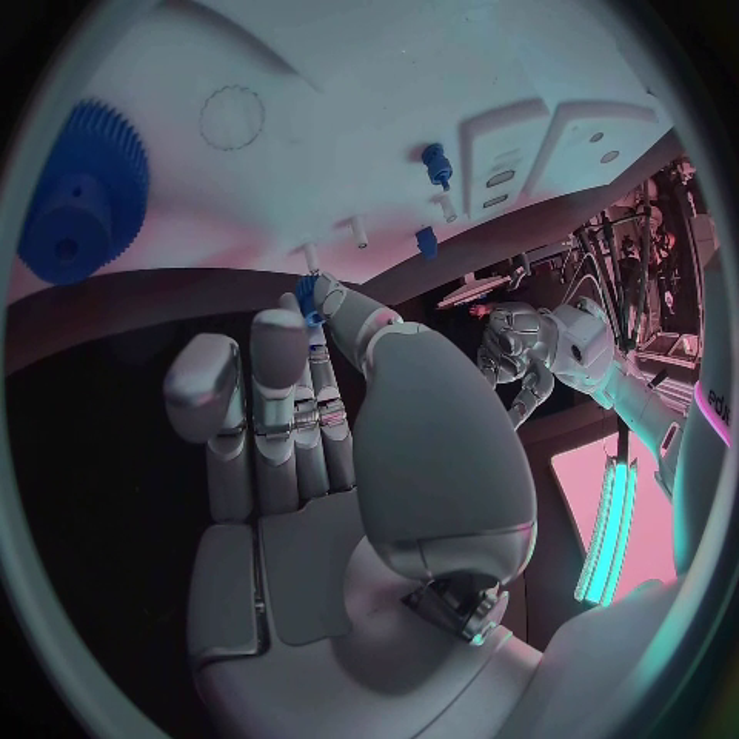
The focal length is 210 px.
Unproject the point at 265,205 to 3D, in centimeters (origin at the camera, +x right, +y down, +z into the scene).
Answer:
(-5.1, -6.8, 8.8)

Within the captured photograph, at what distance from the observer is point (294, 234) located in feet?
0.41

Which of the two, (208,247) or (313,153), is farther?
(208,247)

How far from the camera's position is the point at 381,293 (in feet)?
1.37

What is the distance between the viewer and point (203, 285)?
0.13 meters

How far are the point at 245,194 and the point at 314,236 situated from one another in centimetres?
6.5

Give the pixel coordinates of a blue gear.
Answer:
[85, 191]

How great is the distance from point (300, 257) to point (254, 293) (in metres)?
0.07

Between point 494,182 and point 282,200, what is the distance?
0.15 m

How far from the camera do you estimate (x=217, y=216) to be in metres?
0.08

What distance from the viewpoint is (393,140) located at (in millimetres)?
77

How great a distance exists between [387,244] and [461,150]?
4.34 inches

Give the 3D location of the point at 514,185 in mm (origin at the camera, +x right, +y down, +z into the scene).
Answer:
(124, -120, 117)

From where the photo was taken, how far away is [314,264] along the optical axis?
0.14m

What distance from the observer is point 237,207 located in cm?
7.9

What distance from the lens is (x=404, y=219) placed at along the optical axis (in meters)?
0.16

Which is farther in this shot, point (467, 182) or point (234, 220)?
point (467, 182)
